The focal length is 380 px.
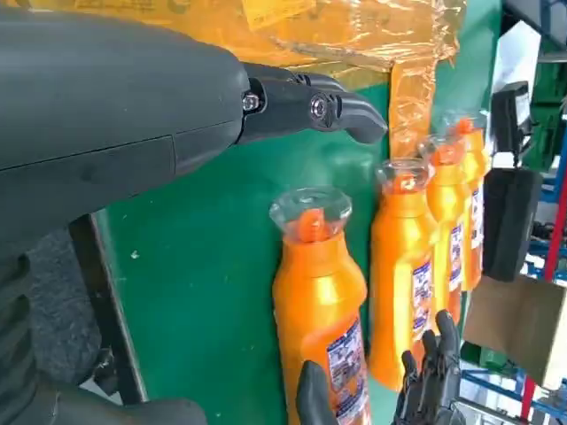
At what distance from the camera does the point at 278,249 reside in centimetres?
32.4

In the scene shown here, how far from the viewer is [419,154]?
51.8 centimetres

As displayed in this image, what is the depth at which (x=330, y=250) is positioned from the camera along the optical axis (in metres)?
0.293

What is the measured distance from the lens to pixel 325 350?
310 mm

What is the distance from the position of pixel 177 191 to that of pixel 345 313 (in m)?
0.166

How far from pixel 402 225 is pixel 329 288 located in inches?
6.03

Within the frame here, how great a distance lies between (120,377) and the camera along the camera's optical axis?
0.254m

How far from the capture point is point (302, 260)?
295 millimetres

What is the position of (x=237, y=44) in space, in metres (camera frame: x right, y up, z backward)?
(-0.030, 0.109, -0.246)

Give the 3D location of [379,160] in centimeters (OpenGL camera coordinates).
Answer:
(11.2, 6.0, -43.9)

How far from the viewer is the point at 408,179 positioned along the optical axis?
40.0cm

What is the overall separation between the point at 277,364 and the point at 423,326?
208mm

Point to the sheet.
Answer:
(306,26)

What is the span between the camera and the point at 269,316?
1.090ft
